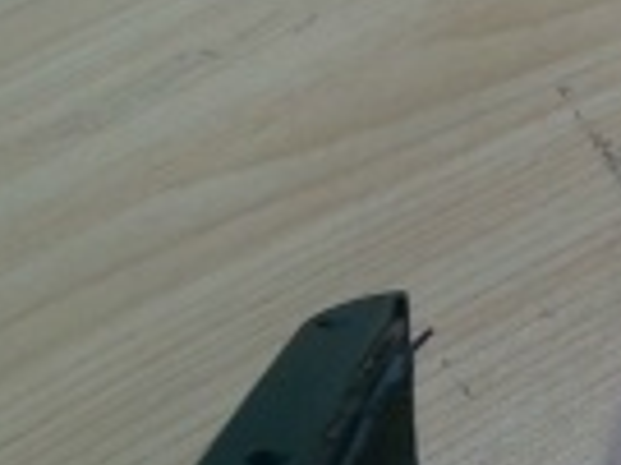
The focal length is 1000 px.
The photo places the spot at (296, 462) at a depth of 7 centimetres.
The estimated depth of the spot at (121, 379) from the camera is 19 centimetres.
As far as I can tell, the spot at (112, 319) is 20 centimetres from the camera.
